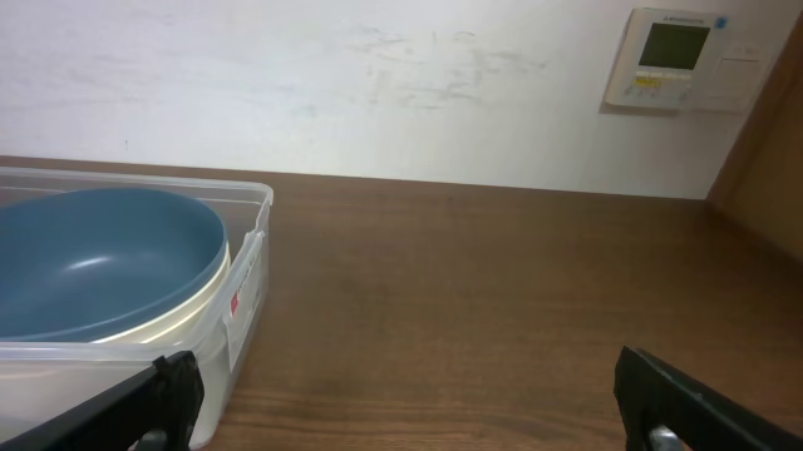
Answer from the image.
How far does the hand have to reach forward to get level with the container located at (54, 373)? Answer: 73 mm
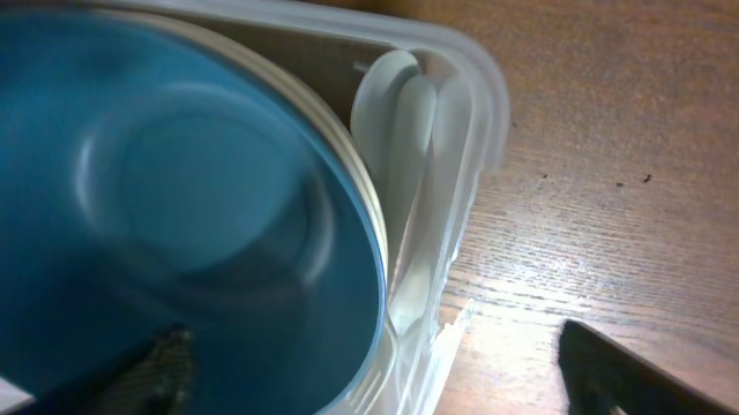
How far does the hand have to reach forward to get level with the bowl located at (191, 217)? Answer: 96 mm
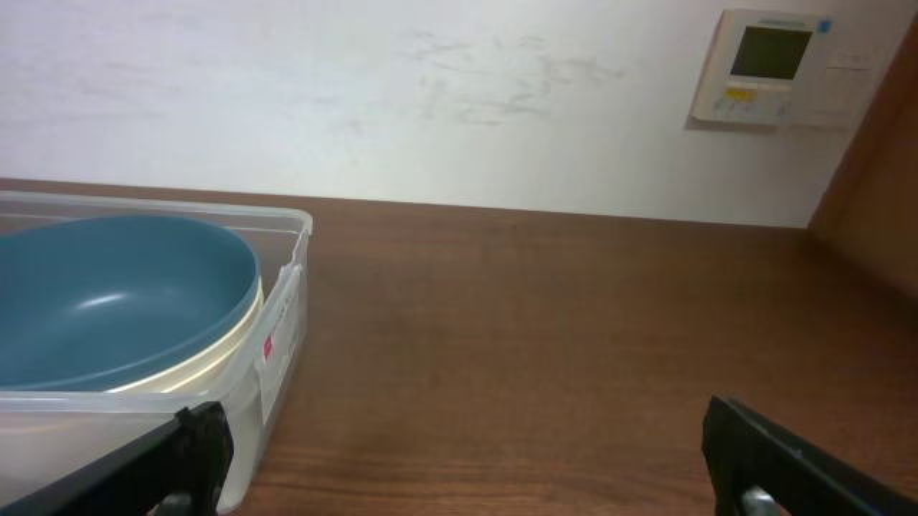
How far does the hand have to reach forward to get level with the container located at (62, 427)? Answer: 72 mm
